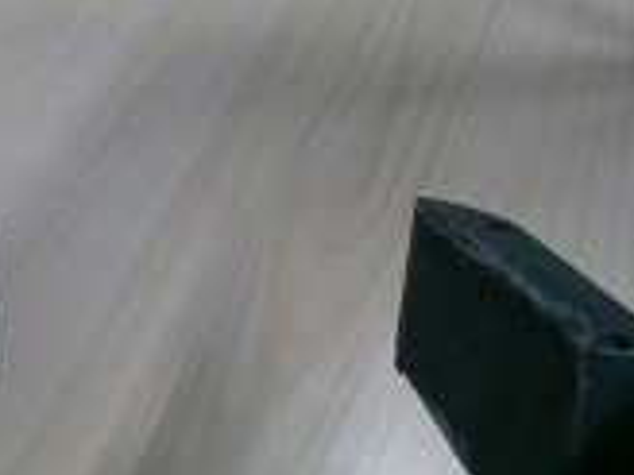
Which sits further from the lens, the spot at pixel [605, 140] or the spot at pixel [114, 86]?
A. the spot at pixel [114, 86]
B. the spot at pixel [605, 140]
Answer:
B.
Please report the distance between the lens and the spot at pixel [284, 388].
A. 16.9 centimetres
B. 36.9 centimetres
C. 80.6 centimetres
Answer:
A.
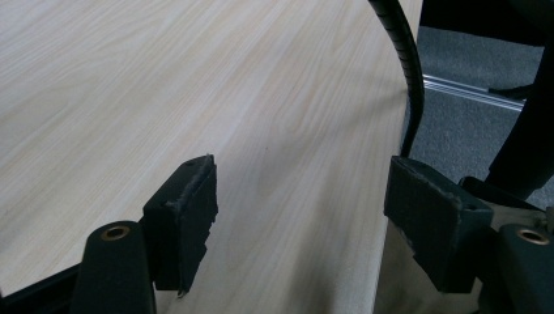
Which sits further from the lens, the spot at pixel [498, 202] or the spot at pixel [205, 24]?
A. the spot at pixel [498, 202]
B. the spot at pixel [205, 24]
Answer:
A.
Please report the distance between the lens and the spot at pixel [307, 47].
A. 24.9 centimetres
B. 12.4 centimetres
C. 100.2 centimetres
D. 49.9 centimetres
Answer:
A.
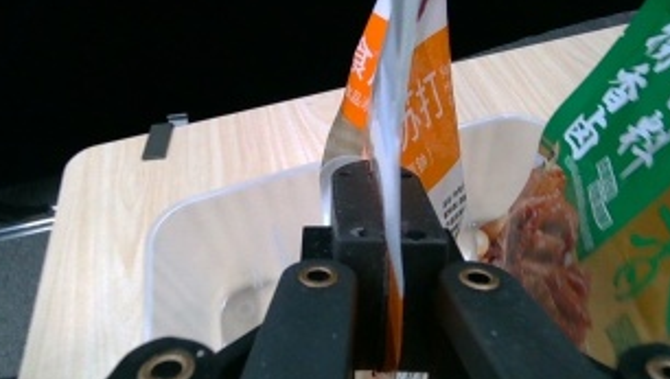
Which sits further from the lens, the spot at pixel [660, 196] or the spot at pixel [36, 207]?
A. the spot at pixel [36, 207]
B. the spot at pixel [660, 196]
Answer:
A.
Please report the distance between the lens and the spot at pixel [530, 104].
A. 300.3 centimetres
B. 41.8 centimetres
C. 80.7 centimetres
D. 155.7 centimetres
Answer:
B.
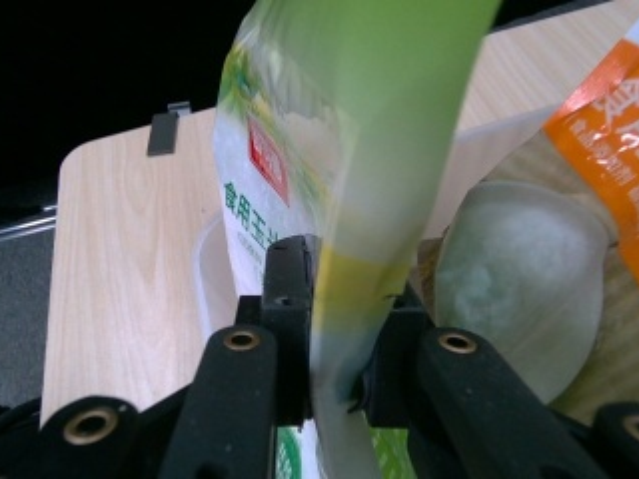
Which sits further from the lens, the spot at pixel [82, 296] or the spot at pixel [106, 158]?
A. the spot at pixel [106, 158]
B. the spot at pixel [82, 296]
Answer:
A.
Please report the distance between the lens and the spot at pixel [176, 256].
A. 58.4 centimetres
B. 27.9 centimetres
C. 19.3 centimetres
D. 40.4 centimetres
Answer:
B.
